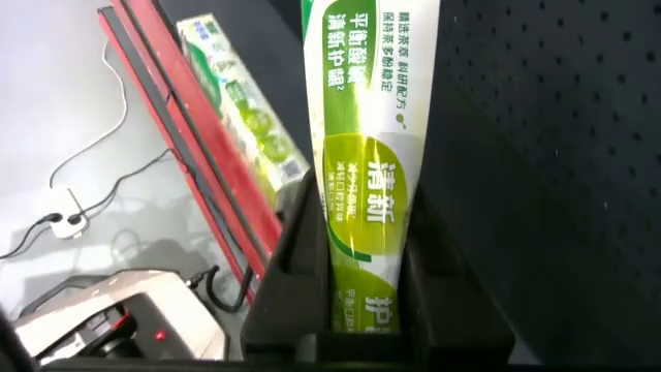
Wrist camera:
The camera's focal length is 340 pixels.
Input: The spot at pixel (x=233, y=304) — depth?
Output: 112.7 cm
Input: The spot at pixel (x=129, y=152) — depth?
Output: 133.1 cm
Input: The spot at pixel (x=174, y=178) — depth?
Output: 129.6 cm
Input: The spot at pixel (x=644, y=298) — depth?
Output: 36.1 cm
